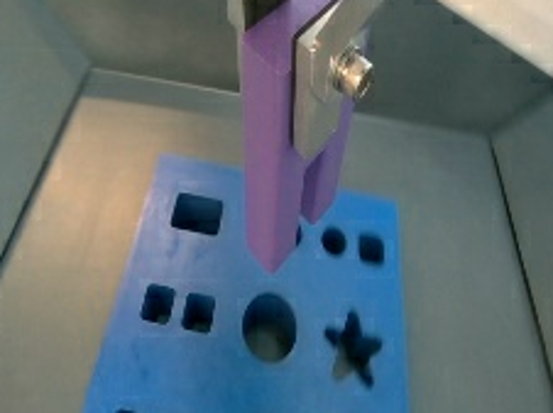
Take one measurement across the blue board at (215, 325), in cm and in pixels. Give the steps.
Physical size ≈ 22.7 cm
Endpoints: (111, 325), (402, 325)
Size in pixels = 402 - 111 = 291 px
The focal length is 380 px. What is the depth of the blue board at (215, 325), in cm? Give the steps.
Distance = focal length × physical size / size in pixels = 380 × 22.7 / 291 = 29.6 cm
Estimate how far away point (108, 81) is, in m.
0.468
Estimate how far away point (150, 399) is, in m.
0.267
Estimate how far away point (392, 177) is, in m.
0.436
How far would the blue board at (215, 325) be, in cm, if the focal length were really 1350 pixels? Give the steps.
Distance = focal length × physical size / size in pixels = 1350 × 22.7 / 291 = 105.3 cm
